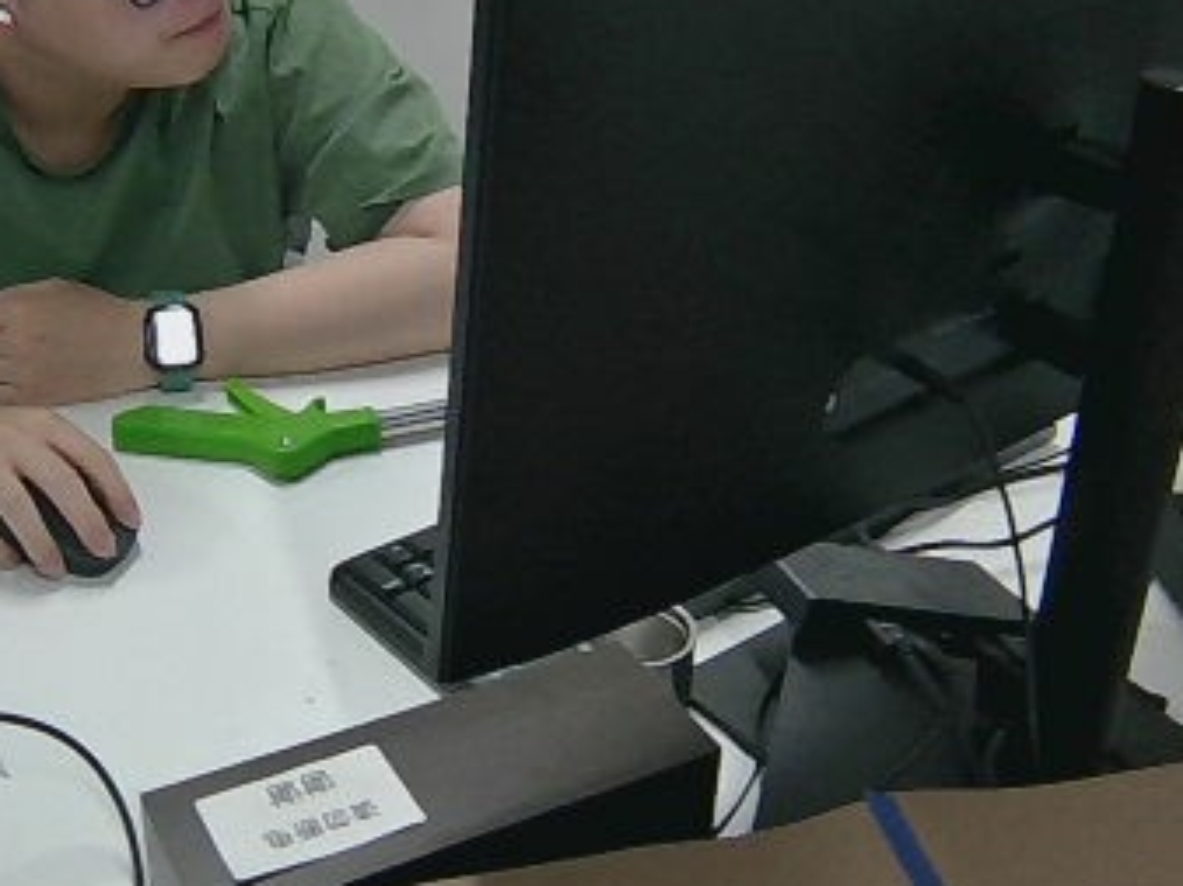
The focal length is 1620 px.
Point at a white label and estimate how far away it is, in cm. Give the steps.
Location: (341, 803)
Endpoints: (214, 843), (400, 781)
Span in pixels = √((400 − 214)² + (843 − 781)²) = 196 px
Actual span ≈ 7.8 cm
Distance = focal length × actual span / span in pixels = 1620 × 7.8 / 196 = 64.5 cm
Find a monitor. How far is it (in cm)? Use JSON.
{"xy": [824, 36], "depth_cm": 53.7}
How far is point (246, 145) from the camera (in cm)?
113.2
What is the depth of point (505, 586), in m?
0.59
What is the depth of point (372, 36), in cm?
115.3
